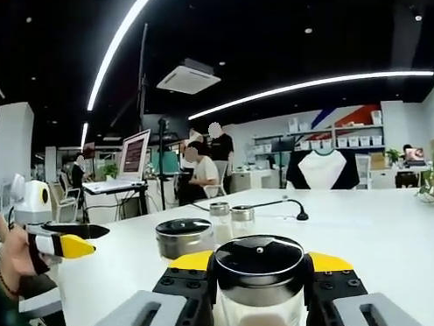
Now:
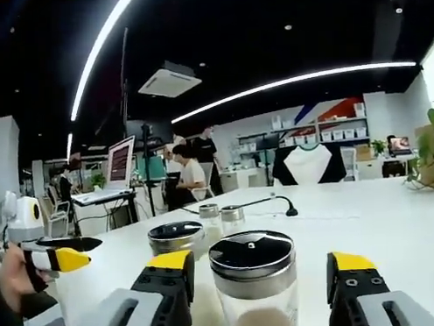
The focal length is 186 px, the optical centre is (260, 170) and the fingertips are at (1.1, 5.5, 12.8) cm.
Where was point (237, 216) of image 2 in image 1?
[247, 217]
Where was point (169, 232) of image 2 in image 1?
[177, 228]
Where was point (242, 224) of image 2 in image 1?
[252, 225]
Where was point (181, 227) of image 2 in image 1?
[190, 224]
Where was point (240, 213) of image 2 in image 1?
[250, 214]
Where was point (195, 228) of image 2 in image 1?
[204, 225]
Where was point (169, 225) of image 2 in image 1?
[178, 221]
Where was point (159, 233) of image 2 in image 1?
[167, 228]
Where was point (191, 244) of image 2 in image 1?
[198, 241]
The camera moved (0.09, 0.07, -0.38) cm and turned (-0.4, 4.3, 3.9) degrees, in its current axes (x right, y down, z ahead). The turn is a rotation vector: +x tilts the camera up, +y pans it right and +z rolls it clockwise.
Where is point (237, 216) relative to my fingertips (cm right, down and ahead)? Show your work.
In image 1: (247, 217)
Lens distortion: small
Without the rotation = (247, 217) rotated by (0.4, -4.3, -3.9) degrees = (236, 217)
Parallax in x = 236 − 237 = -1 px, too small to triangulate
Depth by eye ≈ 34.7 cm
Right of the camera ≈ -4.4 cm
Down from the camera ≈ 8.9 cm
Offset = (right, down, depth) − fingertips = (-4.4, 8.9, 34.7) − (1.1, 5.5, 12.8) = (-5.5, 3.4, 21.9) cm
Would the fingertips close on that exact spot? no
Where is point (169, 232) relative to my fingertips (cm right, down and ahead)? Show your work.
In image 1: (177, 228)
Lens distortion: too large to triangulate
Depth by eye ≈ 14.2 cm
Right of the camera ≈ -8.0 cm
Down from the camera ≈ 5.4 cm
Offset = (right, down, depth) − fingertips = (-8.0, 5.4, 14.2) − (1.1, 5.5, 12.8) = (-9.1, -0.1, 1.4) cm
Would the fingertips close on that exact spot? no
